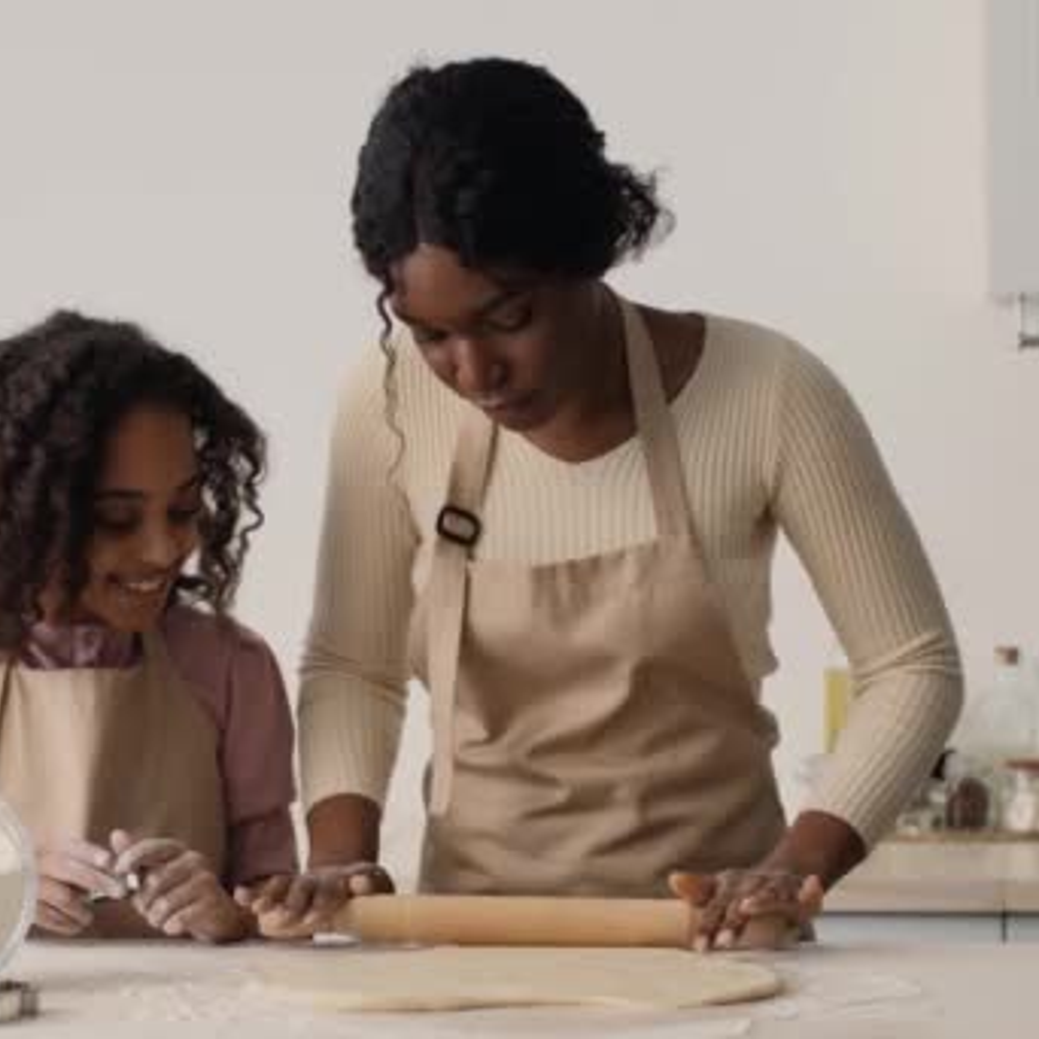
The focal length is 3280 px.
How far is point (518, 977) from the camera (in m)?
2.00
